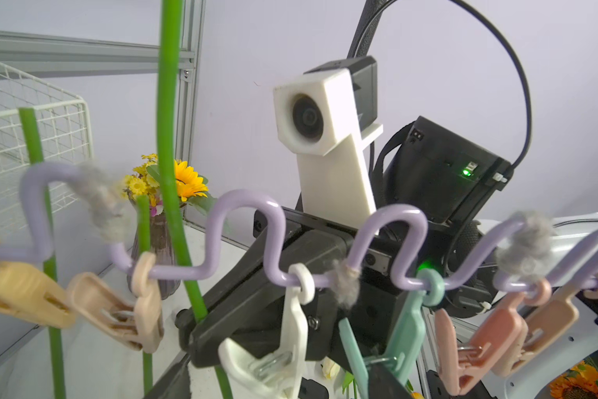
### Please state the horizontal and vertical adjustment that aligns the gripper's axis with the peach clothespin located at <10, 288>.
8.7 centimeters left / 3.4 centimeters up

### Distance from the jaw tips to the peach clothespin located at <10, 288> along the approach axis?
0.5 centimeters

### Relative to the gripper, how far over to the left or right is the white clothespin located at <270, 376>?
0.4 centimeters left

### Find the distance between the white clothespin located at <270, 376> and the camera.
10.2 centimeters

